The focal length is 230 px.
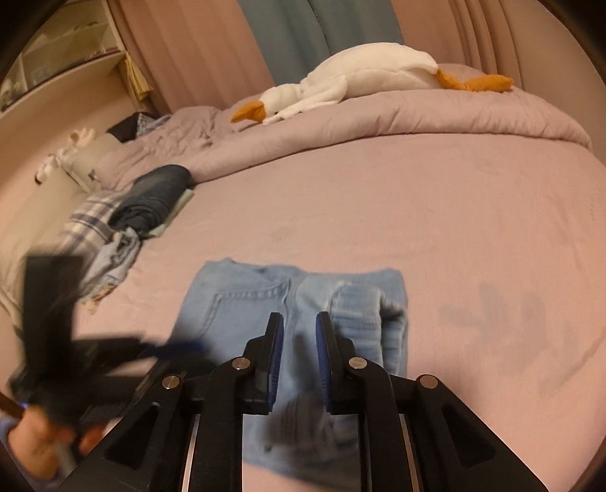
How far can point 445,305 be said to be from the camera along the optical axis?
6.47 inches

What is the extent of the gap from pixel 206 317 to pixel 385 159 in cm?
35.4

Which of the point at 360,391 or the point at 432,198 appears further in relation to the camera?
the point at 432,198

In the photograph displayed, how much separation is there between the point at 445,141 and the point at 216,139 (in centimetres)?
73.5

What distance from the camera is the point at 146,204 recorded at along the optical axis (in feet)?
1.46

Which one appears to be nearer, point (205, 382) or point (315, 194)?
point (205, 382)

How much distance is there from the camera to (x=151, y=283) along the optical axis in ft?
1.13

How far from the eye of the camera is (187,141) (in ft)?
2.77

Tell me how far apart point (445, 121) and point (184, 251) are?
1.801ft

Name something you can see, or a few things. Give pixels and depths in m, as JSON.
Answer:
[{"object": "pink bed", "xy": [436, 212], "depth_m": 0.238}]

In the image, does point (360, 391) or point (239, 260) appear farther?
point (239, 260)

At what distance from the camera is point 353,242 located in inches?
9.93

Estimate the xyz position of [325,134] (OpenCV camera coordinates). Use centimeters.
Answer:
(4.9, -25.5, 44.2)

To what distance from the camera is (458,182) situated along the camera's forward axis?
0.26 meters

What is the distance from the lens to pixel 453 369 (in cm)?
12.8

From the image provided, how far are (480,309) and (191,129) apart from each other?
119.7cm

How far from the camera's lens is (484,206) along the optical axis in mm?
214

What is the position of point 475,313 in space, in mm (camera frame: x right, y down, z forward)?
(139, 45, 147)
